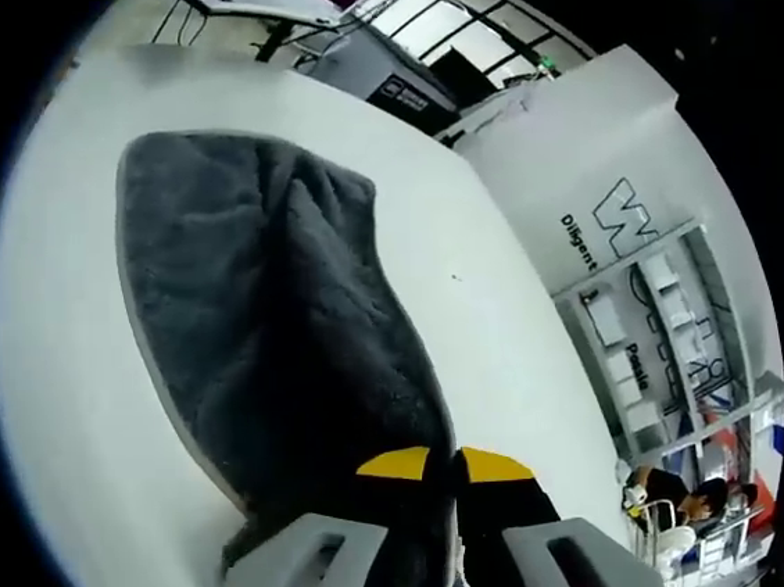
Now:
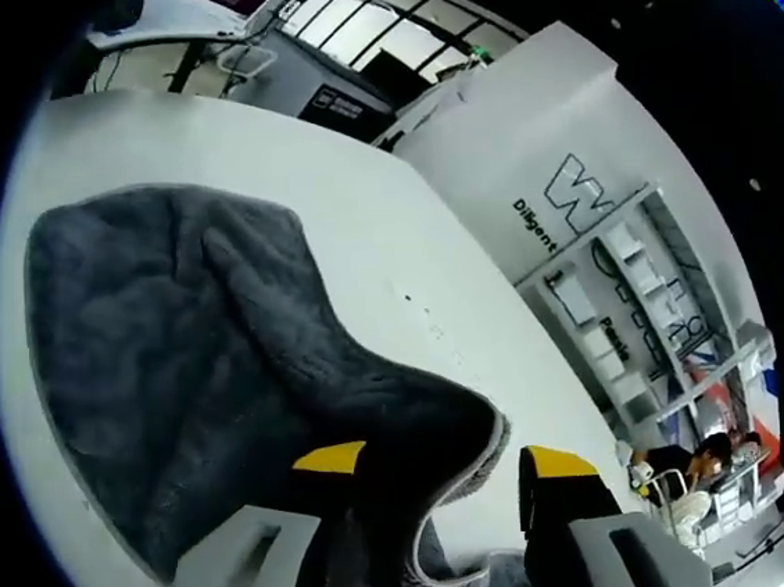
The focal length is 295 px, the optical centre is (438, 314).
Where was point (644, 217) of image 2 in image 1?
[685, 250]
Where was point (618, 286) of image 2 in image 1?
[649, 315]
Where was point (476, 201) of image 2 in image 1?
[526, 209]
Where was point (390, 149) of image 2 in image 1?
[451, 145]
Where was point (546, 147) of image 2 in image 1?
[600, 167]
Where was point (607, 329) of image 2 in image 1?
[631, 356]
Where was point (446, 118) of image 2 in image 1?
[507, 125]
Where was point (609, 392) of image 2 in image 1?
[622, 417]
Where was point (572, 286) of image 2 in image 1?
[605, 307]
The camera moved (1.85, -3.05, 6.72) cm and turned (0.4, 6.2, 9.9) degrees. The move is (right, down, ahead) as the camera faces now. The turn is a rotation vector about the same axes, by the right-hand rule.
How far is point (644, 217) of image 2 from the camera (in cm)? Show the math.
Same point in image 1: (685, 250)
Lens distortion: too large to triangulate
Estimated depth ≈ 200.0 cm
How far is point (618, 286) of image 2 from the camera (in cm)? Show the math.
Same point in image 1: (649, 315)
Lens distortion: too large to triangulate
Estimated depth ≈ 226.3 cm
